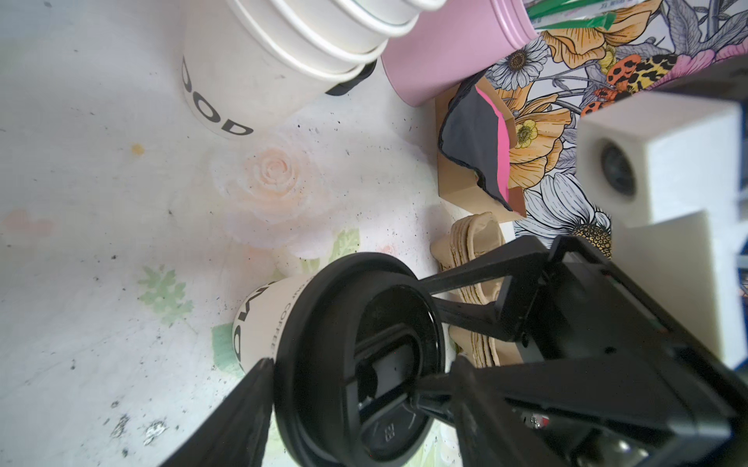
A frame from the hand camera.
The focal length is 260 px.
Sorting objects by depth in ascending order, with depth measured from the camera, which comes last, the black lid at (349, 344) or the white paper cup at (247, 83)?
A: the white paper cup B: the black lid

A

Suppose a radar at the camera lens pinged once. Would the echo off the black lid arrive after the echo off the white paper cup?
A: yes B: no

B

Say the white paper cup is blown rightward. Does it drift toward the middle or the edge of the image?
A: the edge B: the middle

B

